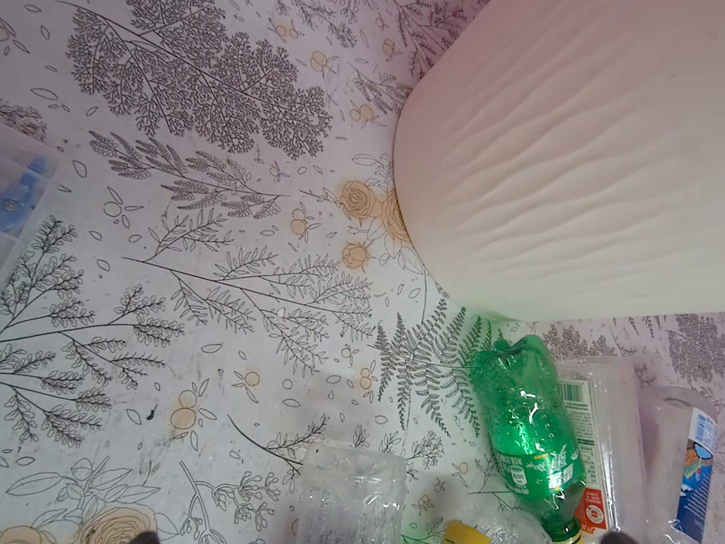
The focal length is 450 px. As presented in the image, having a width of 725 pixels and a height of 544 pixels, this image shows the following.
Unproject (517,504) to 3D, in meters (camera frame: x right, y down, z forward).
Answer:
(0.130, 0.182, 0.355)

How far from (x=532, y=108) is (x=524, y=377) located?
0.572 feet

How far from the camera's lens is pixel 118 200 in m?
0.26

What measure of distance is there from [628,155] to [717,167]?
34 mm

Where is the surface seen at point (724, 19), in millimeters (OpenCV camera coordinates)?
(125, -81, 152)

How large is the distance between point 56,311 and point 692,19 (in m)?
0.30

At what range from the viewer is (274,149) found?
12.13 inches

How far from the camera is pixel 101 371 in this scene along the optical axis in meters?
0.24

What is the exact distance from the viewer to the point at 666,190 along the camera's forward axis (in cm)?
18.6

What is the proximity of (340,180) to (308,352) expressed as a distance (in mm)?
117

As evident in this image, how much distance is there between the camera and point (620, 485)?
0.33 metres

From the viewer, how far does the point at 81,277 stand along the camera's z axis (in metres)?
0.24

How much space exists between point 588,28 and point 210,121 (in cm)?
21.5

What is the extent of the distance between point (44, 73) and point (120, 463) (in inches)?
7.73

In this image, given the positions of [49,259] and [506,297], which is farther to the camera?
[506,297]

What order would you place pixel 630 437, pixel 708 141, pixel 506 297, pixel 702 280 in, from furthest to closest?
pixel 630 437, pixel 506 297, pixel 702 280, pixel 708 141

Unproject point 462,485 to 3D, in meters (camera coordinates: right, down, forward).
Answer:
(0.078, 0.155, 0.333)

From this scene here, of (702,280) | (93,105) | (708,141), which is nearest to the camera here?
(708,141)

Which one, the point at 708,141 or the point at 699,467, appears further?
the point at 699,467

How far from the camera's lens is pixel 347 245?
32.2 cm

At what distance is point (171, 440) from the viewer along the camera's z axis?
24.7cm

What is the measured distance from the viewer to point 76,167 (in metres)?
0.25

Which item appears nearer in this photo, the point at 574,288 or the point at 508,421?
the point at 574,288
